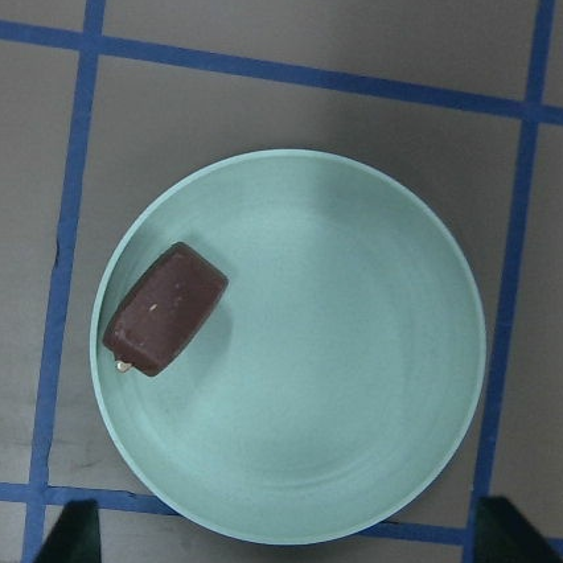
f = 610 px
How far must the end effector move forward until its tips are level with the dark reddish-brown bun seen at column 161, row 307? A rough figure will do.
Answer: about 13 centimeters
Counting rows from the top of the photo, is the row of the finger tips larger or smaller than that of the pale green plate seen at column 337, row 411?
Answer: larger
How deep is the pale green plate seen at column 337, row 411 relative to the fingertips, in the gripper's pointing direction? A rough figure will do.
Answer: about 17 centimeters
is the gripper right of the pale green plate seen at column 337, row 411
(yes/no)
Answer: no
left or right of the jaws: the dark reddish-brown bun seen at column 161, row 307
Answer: left
